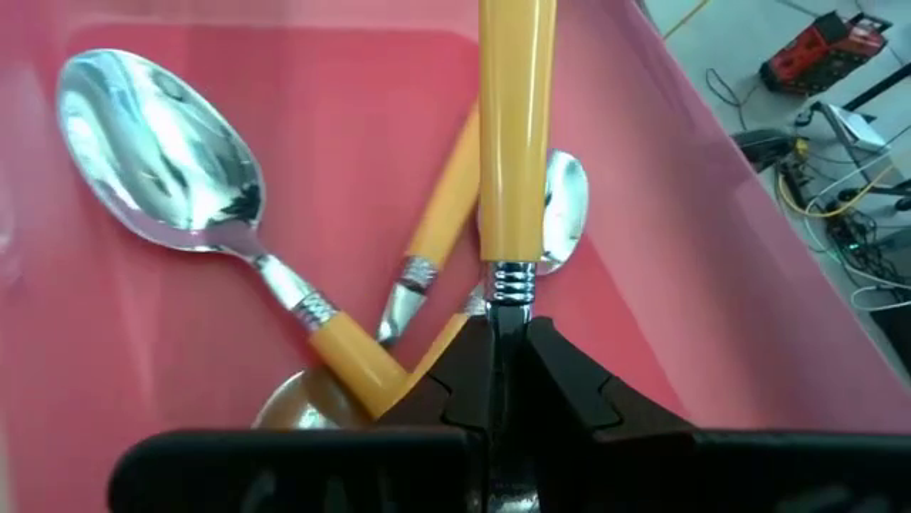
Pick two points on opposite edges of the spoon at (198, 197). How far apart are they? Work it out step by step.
Real size: about 13.4 cm
Edges: (65, 63), (393, 392)
Size in the image = sqrt((393 - 65)^2 + (392 - 63)^2) = 465 px
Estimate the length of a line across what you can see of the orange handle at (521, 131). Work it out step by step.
Real size: about 1.5 cm
Edges: (481, 131), (547, 131)
Size in the image = 547 - 481 = 66 px
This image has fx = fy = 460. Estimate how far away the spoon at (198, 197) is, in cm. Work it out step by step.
Distance = focal length * real size / size in the image = 460 * 13.4 / 465 = 13.3 cm
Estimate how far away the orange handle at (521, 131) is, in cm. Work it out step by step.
Distance = focal length * real size / size in the image = 460 * 1.5 / 66 = 10.5 cm
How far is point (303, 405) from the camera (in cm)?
12.9
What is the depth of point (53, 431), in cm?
11.0
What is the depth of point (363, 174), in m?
0.180
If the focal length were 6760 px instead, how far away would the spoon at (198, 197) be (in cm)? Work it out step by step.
Distance = focal length * real size / size in the image = 6760 * 13.4 / 465 = 194.8 cm
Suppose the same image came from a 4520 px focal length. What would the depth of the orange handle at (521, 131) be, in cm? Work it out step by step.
Distance = focal length * real size / size in the image = 4520 * 1.5 / 66 = 102.7 cm
